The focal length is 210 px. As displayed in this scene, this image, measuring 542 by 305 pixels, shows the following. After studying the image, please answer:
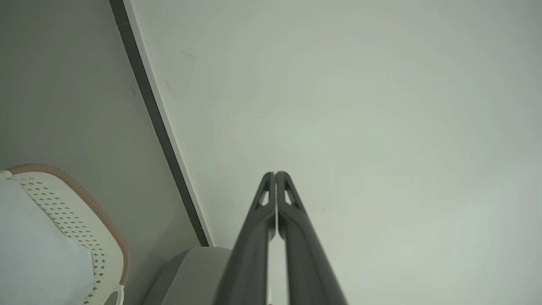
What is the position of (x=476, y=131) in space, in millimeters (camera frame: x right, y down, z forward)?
(675, -103, 646)

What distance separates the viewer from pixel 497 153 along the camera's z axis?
668 millimetres

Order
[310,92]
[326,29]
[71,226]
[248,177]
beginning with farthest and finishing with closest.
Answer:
[248,177] → [310,92] → [326,29] → [71,226]

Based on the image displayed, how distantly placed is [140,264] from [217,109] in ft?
1.830

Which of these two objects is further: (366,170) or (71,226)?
(366,170)

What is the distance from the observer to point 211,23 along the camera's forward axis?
0.565m

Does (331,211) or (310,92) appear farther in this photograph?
(331,211)

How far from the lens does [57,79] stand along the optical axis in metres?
0.425

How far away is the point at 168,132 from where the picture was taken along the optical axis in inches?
28.60

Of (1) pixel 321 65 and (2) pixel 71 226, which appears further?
(1) pixel 321 65

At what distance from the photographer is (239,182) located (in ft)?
2.705

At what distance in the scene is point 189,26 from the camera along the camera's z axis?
0.572 meters

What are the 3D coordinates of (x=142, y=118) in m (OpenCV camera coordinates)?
(-0.429, -0.146, 0.679)

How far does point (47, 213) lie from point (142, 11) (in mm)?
563

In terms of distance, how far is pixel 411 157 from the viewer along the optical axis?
0.714 metres

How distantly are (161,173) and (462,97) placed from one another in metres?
1.036

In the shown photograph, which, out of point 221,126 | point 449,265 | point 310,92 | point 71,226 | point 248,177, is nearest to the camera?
point 71,226

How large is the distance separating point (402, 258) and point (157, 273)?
41.69 inches

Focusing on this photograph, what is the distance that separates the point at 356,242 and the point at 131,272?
2.885 ft

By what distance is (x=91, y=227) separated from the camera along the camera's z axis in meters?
0.378

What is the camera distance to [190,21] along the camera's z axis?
566mm

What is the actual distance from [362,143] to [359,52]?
0.287 m

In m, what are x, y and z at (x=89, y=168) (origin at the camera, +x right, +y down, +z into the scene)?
(-0.448, 0.015, 0.494)
